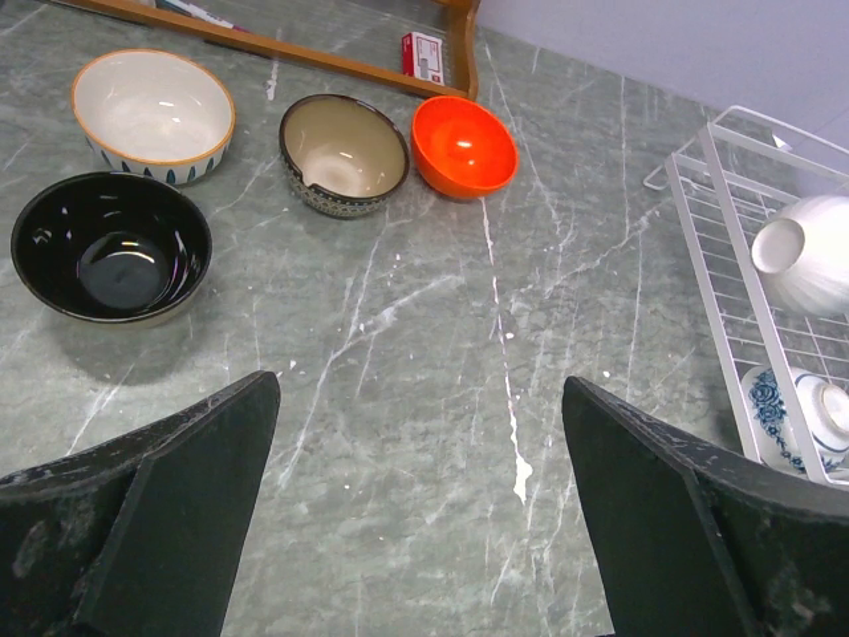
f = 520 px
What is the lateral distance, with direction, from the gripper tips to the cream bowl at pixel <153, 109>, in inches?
9 inches to the left

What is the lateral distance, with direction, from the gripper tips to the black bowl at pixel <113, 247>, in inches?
9 inches to the left

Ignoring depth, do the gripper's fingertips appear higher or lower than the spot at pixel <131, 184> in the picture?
lower

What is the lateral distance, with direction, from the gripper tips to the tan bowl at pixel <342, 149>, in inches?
3 inches to the left

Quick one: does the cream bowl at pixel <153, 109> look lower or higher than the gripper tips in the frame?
higher

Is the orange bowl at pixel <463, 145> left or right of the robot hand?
right

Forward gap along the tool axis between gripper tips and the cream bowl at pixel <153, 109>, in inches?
13 inches

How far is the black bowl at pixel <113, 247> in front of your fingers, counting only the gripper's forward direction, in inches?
8 inches

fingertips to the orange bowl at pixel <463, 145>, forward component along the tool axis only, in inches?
16 inches

